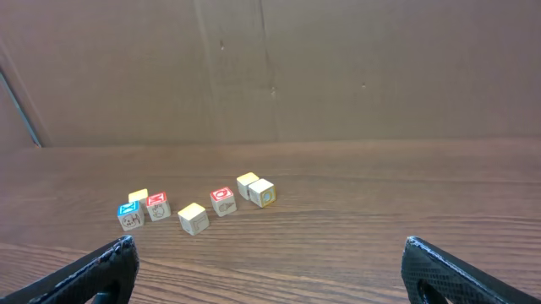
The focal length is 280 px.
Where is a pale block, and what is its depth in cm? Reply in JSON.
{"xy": [192, 214], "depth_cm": 39.0}
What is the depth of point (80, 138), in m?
0.86
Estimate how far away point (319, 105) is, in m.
0.60
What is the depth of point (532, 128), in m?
0.51
